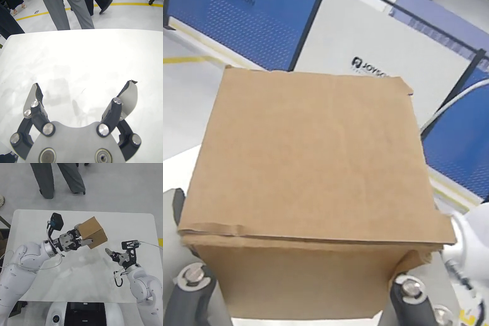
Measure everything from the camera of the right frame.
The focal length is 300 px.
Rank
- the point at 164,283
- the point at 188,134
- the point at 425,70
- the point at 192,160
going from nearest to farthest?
the point at 164,283, the point at 192,160, the point at 188,134, the point at 425,70

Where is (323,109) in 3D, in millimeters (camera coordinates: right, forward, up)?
(-1, 121, 20)

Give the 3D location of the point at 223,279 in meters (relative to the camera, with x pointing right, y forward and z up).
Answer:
(-0.035, 0.097, -0.040)

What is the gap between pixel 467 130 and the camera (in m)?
2.937

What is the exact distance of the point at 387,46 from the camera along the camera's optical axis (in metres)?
2.885

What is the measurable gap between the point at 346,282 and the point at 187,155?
0.598 meters

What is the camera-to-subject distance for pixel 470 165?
3044 millimetres

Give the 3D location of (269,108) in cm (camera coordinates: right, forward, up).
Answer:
(-2.1, 11.7, 2.0)

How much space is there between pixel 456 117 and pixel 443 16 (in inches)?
84.66

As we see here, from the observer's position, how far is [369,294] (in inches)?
4.47

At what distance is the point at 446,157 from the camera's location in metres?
3.075

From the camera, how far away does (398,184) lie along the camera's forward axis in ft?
0.329

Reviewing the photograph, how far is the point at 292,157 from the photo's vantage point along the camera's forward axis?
0.337 feet

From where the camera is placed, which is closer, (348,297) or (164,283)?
(164,283)

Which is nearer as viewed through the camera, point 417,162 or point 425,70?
point 417,162

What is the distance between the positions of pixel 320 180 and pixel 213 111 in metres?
0.049

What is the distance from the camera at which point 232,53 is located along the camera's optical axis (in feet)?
10.921

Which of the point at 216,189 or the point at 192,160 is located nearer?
the point at 216,189

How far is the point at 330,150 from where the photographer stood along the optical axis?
107 mm

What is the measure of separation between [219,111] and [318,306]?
0.088 meters

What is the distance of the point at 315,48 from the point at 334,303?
3165 mm

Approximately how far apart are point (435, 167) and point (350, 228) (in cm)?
323.3

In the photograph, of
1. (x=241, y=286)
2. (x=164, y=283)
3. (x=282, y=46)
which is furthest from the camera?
(x=282, y=46)
